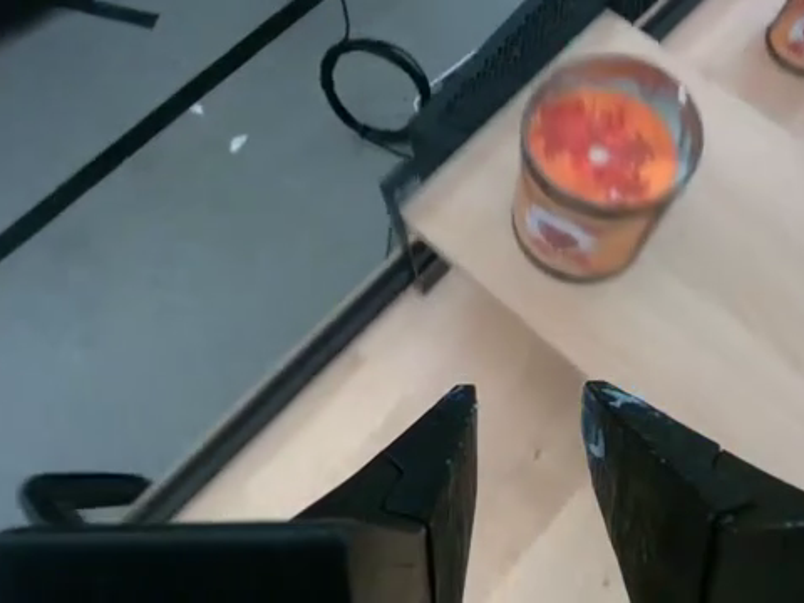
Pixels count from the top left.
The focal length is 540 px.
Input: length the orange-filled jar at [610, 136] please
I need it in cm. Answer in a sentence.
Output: Judging from the image, the orange-filled jar at [610, 136] is about 10.5 cm long.
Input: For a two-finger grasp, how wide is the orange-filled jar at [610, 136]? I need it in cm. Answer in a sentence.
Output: A grasp on the orange-filled jar at [610, 136] requires a jaw opening of about 7.0 cm.
